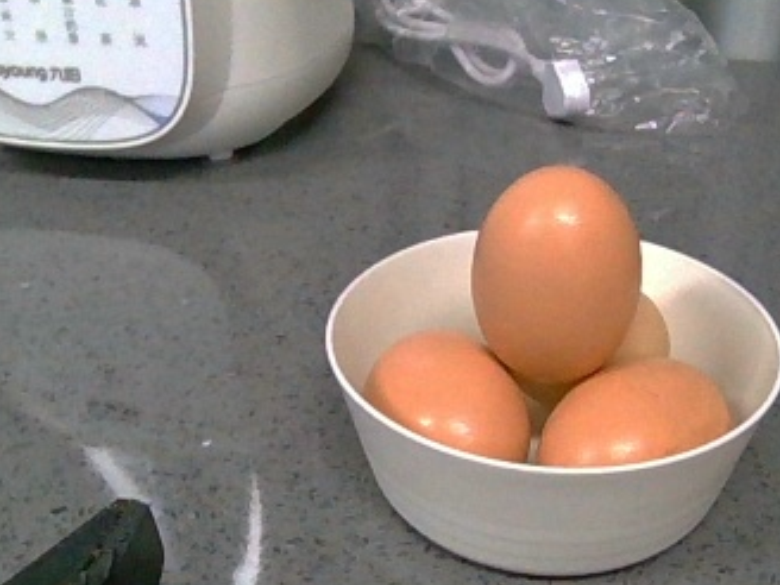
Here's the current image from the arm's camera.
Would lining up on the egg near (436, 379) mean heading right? no
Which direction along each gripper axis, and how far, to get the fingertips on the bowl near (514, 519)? right: 0.7 centimetres, then down: 8.1 centimetres, then forward: 9.2 centimetres
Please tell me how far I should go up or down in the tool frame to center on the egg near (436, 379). down: 6.5 centimetres
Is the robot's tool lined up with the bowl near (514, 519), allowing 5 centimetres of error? no
